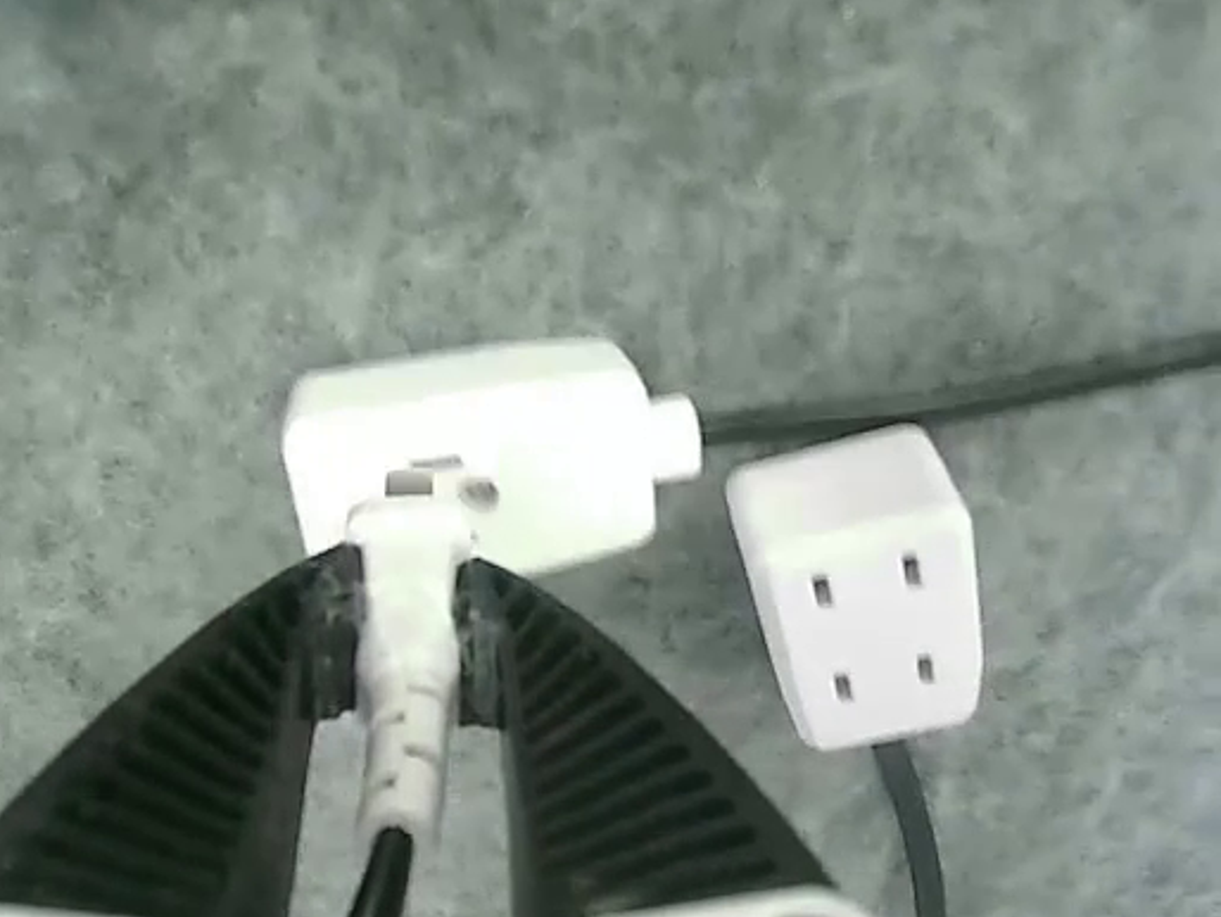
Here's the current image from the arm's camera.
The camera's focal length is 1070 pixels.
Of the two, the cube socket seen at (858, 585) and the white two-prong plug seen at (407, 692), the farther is the cube socket.
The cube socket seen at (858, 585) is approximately 30 mm in width.
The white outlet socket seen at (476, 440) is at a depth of 144 mm.
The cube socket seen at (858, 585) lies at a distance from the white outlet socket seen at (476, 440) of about 57 mm.
